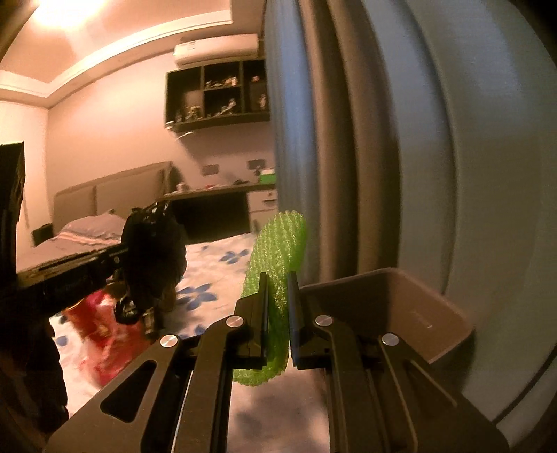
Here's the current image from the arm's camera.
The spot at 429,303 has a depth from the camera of 28 centimeters.
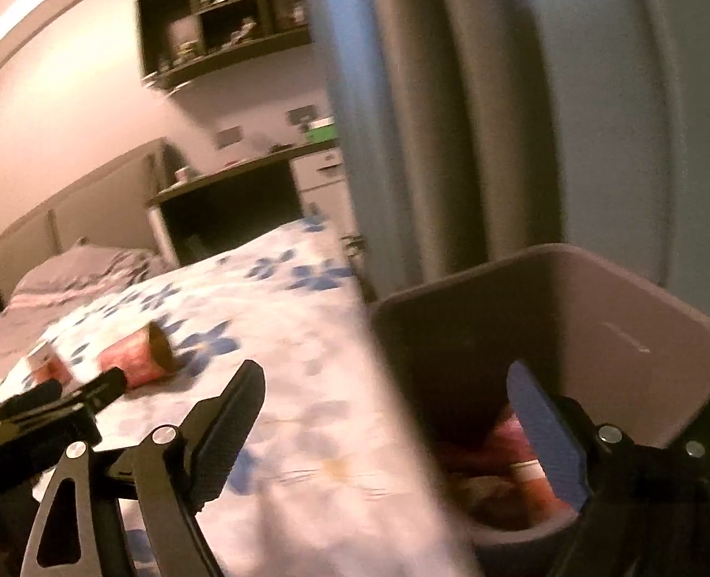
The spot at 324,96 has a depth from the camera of 177 centimeters.
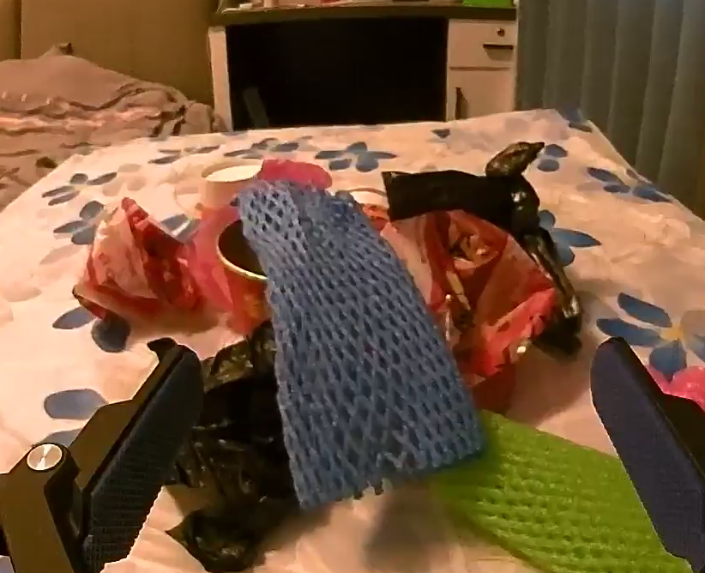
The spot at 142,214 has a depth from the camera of 33 centimeters.
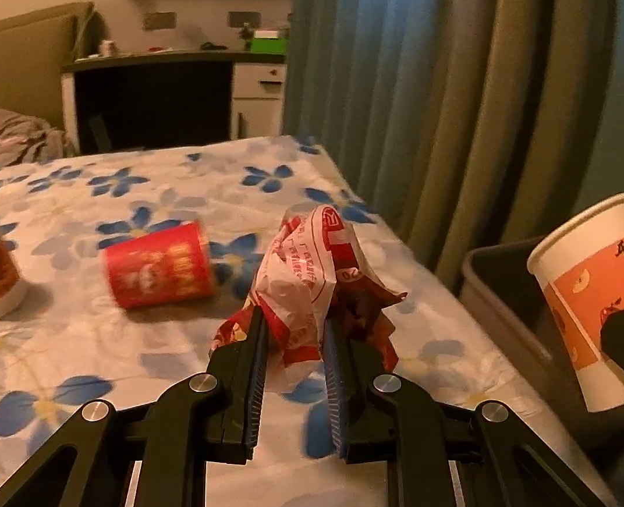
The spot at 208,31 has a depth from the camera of 155 centimeters.
